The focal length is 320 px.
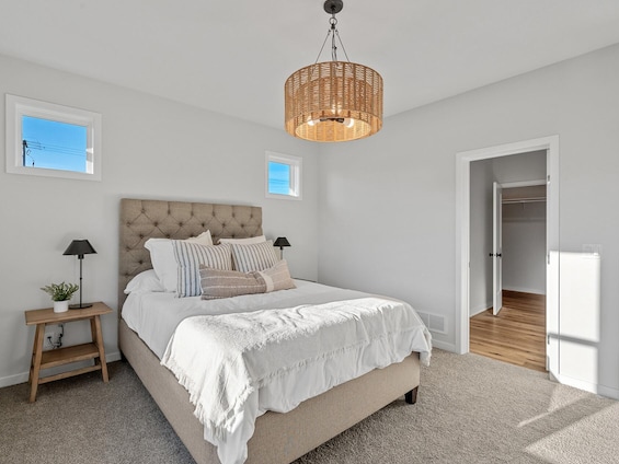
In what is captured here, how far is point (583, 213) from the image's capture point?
2657 mm

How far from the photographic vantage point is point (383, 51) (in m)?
2.55

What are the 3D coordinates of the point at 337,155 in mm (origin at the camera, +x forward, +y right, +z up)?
(4583, 400, 1083)

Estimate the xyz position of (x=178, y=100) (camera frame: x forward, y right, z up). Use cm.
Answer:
(339, -141, 141)

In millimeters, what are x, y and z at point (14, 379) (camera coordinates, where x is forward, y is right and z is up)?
(2538, -2405, -1202)

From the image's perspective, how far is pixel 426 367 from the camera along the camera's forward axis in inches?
119

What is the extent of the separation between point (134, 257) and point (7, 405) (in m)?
1.37

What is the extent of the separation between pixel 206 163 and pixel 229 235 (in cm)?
88

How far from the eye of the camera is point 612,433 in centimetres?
206

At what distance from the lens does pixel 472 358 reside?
3255mm

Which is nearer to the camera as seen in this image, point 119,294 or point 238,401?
point 238,401

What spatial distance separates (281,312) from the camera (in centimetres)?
199

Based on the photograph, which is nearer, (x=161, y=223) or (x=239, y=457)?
(x=239, y=457)

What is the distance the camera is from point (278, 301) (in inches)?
92.4

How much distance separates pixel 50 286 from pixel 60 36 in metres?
1.96

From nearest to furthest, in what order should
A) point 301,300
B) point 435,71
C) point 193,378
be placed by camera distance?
point 193,378, point 301,300, point 435,71

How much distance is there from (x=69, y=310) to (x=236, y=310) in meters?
1.57

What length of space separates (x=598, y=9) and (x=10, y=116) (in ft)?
14.2

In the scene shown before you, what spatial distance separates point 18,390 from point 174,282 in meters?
1.44

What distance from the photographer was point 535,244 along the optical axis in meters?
6.45

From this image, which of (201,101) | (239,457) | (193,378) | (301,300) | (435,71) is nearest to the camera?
(239,457)

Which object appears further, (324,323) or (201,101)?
(201,101)

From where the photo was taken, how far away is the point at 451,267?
11.2ft
